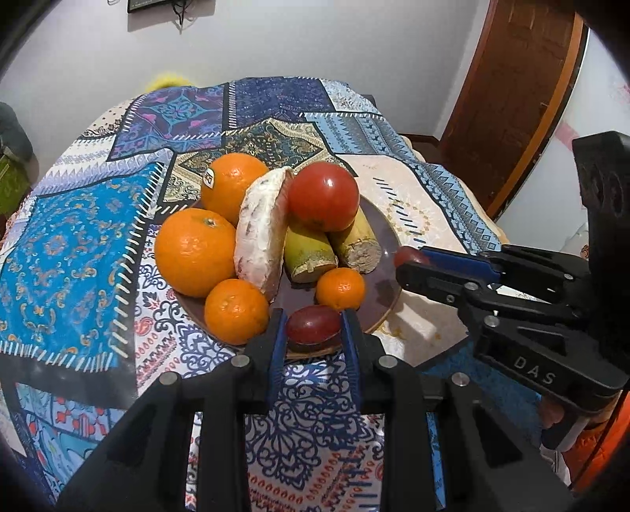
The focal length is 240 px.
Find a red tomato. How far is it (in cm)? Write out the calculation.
Position in the image: (322, 192)
Opposite edges: (290, 188), (359, 204)
Size in the image = sqrt((359 - 290)**2 + (204 - 188)**2) = 71 px
Actual size ~ 4.7 cm
Distance from the camera = focal length * actual size / size in the image = 240 * 4.7 / 71 = 15.9 cm
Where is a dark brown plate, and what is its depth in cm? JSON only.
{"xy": [381, 286], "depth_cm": 18.2}
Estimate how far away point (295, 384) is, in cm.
14.1
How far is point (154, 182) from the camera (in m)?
0.233
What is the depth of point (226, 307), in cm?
11.9
